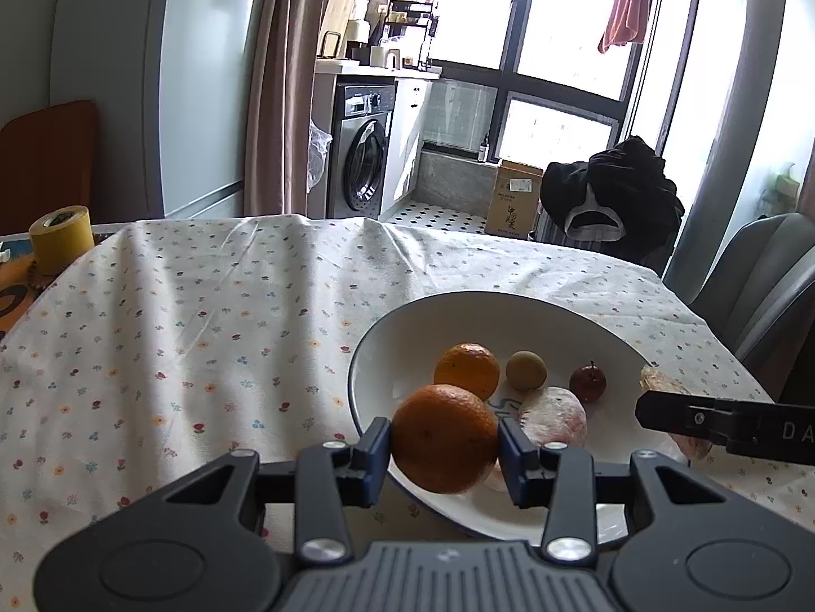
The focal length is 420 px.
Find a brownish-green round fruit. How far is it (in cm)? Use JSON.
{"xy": [526, 370], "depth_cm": 26.8}
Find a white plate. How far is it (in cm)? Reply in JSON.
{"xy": [395, 335], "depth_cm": 25.9}
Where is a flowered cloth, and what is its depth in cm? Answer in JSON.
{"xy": [198, 318], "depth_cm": 28.1}
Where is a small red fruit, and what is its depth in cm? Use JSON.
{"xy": [588, 383], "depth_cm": 26.9}
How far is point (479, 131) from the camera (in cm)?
260.3
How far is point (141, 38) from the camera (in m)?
0.53
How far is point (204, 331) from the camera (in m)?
0.27
